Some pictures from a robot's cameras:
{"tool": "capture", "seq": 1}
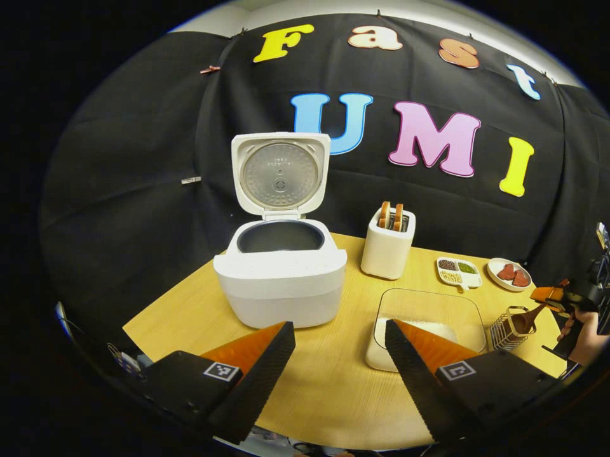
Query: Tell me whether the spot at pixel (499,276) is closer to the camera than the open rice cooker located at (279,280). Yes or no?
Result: No.
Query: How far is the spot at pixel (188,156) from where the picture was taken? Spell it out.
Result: Thirty-three inches.
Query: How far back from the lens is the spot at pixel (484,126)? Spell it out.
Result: Eighteen inches.
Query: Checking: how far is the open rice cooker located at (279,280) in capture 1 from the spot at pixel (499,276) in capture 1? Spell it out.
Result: Twenty-eight inches.
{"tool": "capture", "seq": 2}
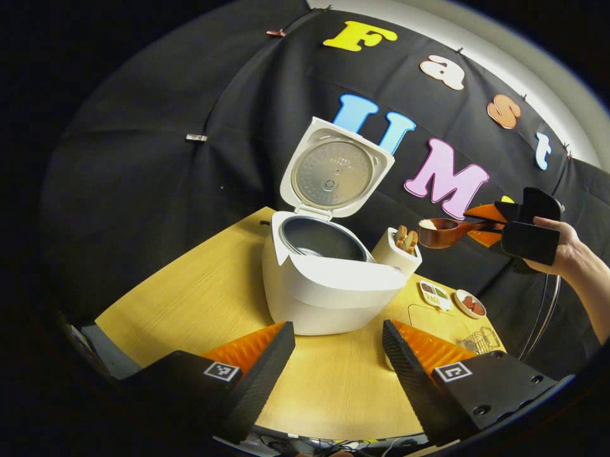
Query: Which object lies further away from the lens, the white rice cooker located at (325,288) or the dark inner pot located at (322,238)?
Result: The dark inner pot.
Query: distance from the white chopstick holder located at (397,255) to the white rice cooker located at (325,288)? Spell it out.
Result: Fourteen inches.
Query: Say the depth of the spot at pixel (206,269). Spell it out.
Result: Seventeen inches.
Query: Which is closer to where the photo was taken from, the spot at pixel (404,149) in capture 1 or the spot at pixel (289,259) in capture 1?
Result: The spot at pixel (289,259) in capture 1.
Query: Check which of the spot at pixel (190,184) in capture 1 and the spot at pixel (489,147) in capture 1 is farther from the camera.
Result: The spot at pixel (190,184) in capture 1.
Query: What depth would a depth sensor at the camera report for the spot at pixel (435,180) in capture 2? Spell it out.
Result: Twenty-eight inches.
